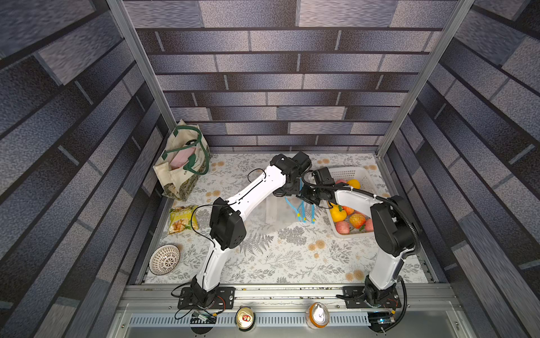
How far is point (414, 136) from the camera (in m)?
0.976
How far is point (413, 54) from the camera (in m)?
0.854
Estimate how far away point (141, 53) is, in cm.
81.7
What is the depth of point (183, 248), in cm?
88.5
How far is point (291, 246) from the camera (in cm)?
88.3
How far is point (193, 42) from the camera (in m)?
0.815
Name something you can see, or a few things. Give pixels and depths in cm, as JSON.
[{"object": "white round strainer bowl", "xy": [164, 258], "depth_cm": 83.1}, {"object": "orange clear bottle", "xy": [317, 316], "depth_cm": 62.5}, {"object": "canvas tote bag green handles", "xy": [186, 159], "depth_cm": 92.1}]
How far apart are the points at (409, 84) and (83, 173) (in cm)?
130.7
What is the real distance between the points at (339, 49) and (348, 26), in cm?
8.1
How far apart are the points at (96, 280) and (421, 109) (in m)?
1.416
